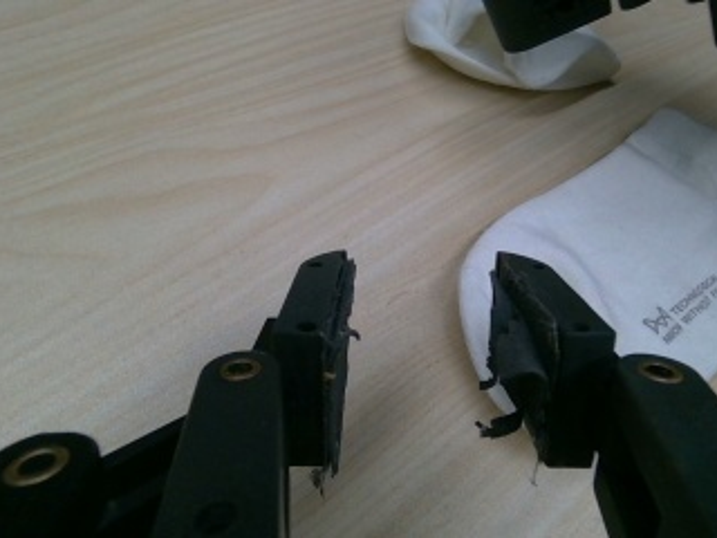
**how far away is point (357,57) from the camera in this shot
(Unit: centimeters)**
20.8 cm

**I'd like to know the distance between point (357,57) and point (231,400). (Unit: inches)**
7.2 in

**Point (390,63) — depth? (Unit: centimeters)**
21.0 cm

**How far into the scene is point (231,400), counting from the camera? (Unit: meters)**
0.062 m

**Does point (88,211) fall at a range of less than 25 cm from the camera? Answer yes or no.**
yes

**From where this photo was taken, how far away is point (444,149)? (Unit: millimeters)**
187 mm

